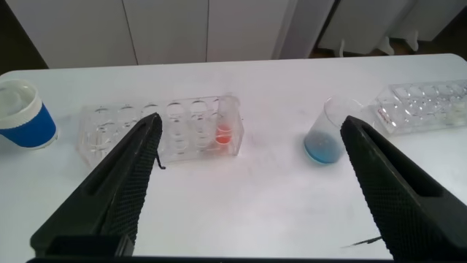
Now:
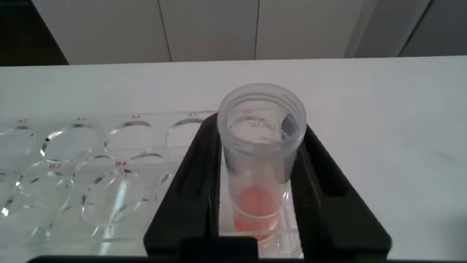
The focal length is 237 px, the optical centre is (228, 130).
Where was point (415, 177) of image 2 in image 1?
[282, 120]
